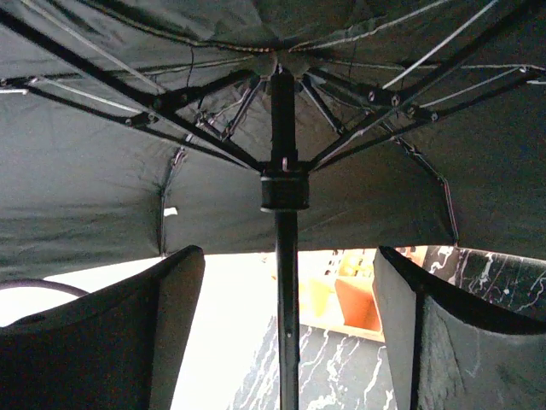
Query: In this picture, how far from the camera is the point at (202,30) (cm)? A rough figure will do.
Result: 11 centimetres
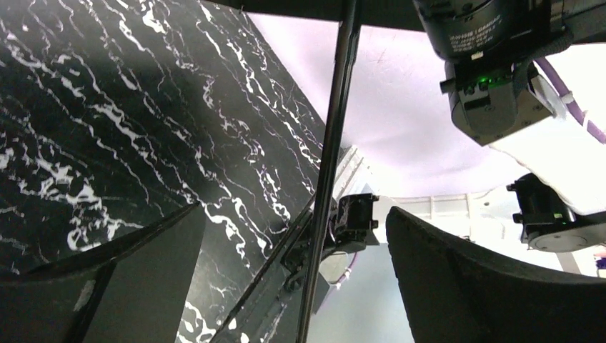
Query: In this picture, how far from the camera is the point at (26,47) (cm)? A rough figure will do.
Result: 37 centimetres
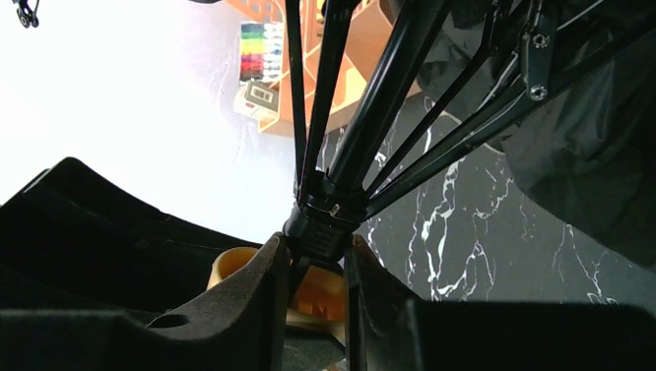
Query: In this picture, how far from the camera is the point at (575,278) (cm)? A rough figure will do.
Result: 30 centimetres
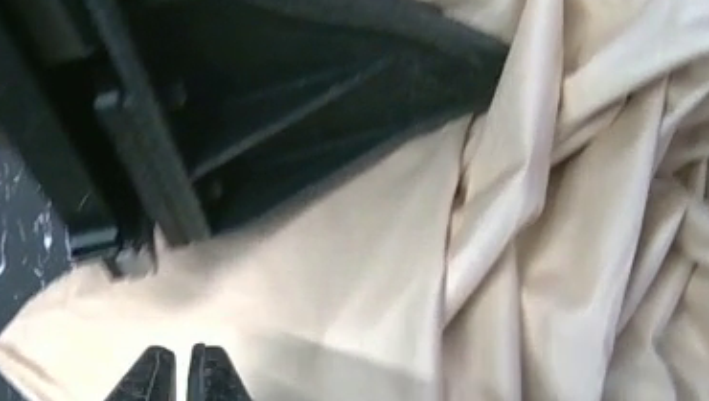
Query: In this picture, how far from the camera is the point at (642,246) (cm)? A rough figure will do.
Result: 17 centimetres
